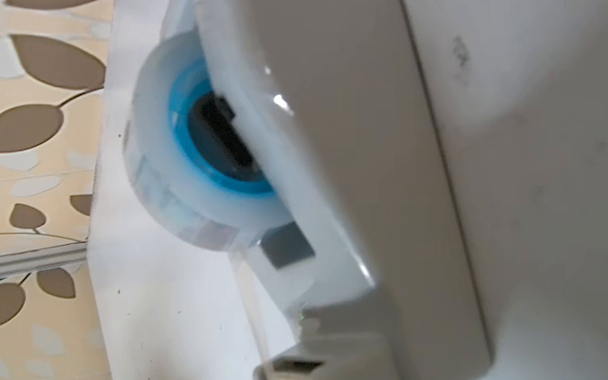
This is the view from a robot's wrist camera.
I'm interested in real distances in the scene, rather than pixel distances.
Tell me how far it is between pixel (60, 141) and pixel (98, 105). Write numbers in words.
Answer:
Eighty-nine millimetres
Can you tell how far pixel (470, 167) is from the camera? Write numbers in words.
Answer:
One hundred millimetres
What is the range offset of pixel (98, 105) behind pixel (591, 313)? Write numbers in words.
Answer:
Four hundred thirty-five millimetres
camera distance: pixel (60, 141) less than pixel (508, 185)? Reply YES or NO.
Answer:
NO
